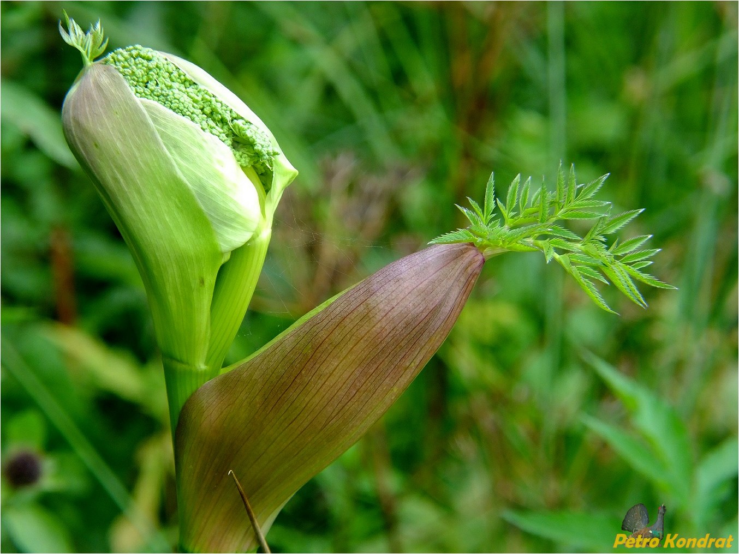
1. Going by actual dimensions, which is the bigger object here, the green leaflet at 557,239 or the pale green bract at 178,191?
Looks like the pale green bract.
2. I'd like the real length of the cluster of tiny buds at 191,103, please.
3.5 centimeters end to end.
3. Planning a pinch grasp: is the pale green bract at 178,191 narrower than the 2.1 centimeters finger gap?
No
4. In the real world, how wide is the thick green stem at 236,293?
About 0.7 centimeters.
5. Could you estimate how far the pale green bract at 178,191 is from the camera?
That's 17.9 centimeters.
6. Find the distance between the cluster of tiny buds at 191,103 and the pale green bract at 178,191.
The distance is about 1.7 centimeters.
